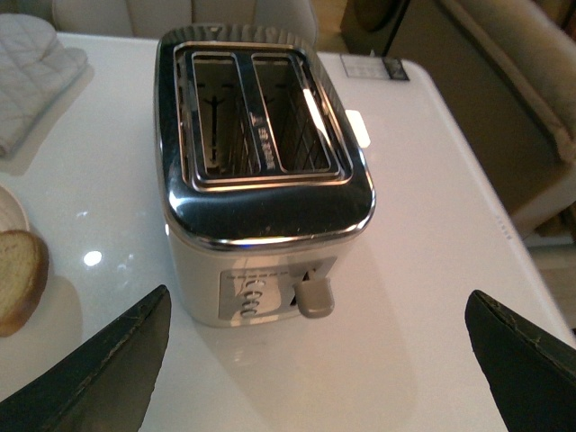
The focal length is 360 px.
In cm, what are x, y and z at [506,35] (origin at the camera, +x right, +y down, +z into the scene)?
(66.5, -56.2, 108.1)

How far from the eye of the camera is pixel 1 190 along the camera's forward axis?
1.247 ft

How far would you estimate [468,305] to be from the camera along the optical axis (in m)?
0.102

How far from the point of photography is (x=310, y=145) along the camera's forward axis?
0.314m

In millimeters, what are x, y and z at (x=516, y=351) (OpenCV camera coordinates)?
(52, 30, 80)

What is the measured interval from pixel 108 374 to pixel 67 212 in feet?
1.345

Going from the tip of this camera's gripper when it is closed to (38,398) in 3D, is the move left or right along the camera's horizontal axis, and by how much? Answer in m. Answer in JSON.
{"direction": "left", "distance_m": 0.051}

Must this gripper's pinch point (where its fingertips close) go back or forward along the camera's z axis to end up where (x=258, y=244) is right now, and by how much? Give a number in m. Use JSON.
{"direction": "forward", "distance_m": 0.125}

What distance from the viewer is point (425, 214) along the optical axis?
20.33 inches

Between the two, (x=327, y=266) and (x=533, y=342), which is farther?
(x=327, y=266)

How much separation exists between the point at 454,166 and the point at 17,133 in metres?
0.625

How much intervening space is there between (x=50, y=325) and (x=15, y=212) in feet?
0.428

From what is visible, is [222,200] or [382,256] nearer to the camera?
[222,200]

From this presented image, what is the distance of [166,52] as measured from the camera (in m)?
0.309

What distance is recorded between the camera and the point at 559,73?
0.951 meters

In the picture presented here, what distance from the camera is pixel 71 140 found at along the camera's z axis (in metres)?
0.472

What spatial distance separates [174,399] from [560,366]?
0.331 meters

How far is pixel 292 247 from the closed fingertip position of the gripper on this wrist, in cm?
13.4

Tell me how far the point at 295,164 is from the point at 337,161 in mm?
94

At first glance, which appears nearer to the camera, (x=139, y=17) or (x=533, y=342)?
(x=533, y=342)

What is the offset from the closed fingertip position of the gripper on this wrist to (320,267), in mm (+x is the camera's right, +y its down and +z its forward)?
(17, 14, 174)

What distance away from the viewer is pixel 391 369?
1.246ft

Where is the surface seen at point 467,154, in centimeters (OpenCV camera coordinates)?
(31.0, -11.3, 61.5)

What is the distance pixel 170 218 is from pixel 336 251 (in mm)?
116

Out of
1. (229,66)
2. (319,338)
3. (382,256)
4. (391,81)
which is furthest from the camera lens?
(391,81)

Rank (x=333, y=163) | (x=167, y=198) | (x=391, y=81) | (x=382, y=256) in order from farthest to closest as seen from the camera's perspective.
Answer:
(x=391, y=81) → (x=382, y=256) → (x=333, y=163) → (x=167, y=198)

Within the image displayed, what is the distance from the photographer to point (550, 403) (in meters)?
0.073
